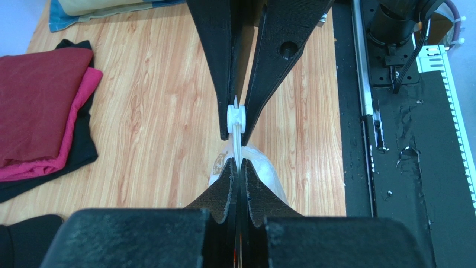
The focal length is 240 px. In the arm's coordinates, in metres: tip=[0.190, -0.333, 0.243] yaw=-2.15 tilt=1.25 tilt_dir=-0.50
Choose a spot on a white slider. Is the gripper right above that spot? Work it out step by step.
White slider: pixel (237, 117)
Spot straight below the gripper: (274, 203)
Offset right in the picture ≈ 0.004 m
Offset up in the picture ≈ 0.022 m
Picture right, in the arm's axes = (cos(yaw), sin(yaw)) = (cos(-2.15), sin(-2.15)) = (-0.547, -0.837)
Picture up, in the arm's axes = (-sin(yaw), cos(yaw)) = (0.837, -0.547)
Move = offset right × picture right + offset up × picture up = 0.004 × (-0.547, -0.837) + 0.022 × (0.837, -0.547) = (0.016, -0.015) m
Goal = tip + move = (0.190, -0.333) + (0.016, -0.015) = (0.206, -0.348) m
Distance to move = √(0.016² + (-0.015)²) = 0.022 m
Lined up (within 0.02 m)? 0.022 ≥ 0.02, so no
